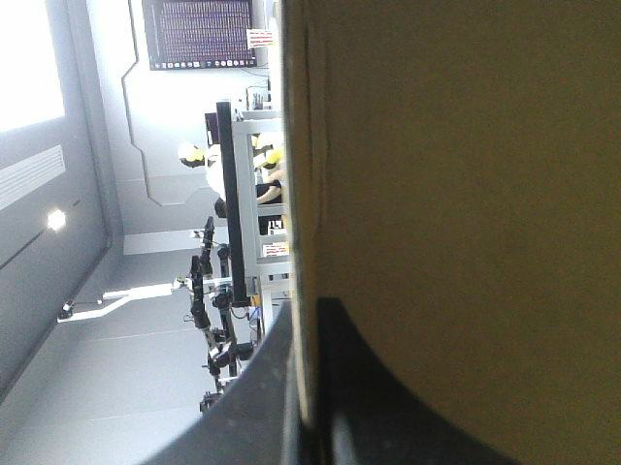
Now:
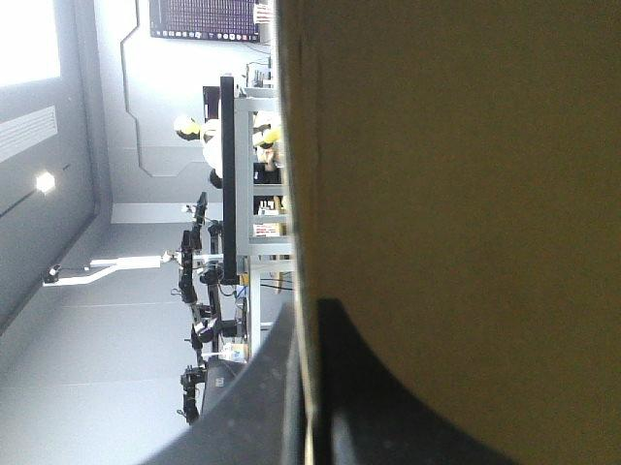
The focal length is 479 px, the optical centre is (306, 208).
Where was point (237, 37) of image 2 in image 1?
[234, 63]
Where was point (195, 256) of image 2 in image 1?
[206, 280]
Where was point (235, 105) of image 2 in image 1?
[233, 129]
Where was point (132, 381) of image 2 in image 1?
[152, 412]
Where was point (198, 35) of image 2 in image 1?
[196, 64]
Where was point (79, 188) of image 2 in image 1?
[89, 223]
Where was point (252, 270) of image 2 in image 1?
[263, 291]
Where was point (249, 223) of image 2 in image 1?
[256, 243]
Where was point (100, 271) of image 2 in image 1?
[113, 303]
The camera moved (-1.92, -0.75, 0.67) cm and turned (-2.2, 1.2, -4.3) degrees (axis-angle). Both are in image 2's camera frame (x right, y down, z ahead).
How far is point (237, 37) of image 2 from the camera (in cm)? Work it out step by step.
In image 1: (234, 63)
Lens distortion: small
Without the rotation = (234, 63) rotated by (2.2, -1.2, 4.3) degrees = (235, 37)
Shift in x = 235 - 237 = -2 px, too small to triangulate
Depth by eye: about 487.3 cm
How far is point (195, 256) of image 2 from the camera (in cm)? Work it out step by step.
In image 1: (206, 280)
Lens distortion: small
Without the rotation = (206, 280) rotated by (2.2, -1.2, 4.3) degrees = (192, 254)
Shift in x = 192 - 195 = -3 px, too small to triangulate
Depth by eye: about 203.6 cm
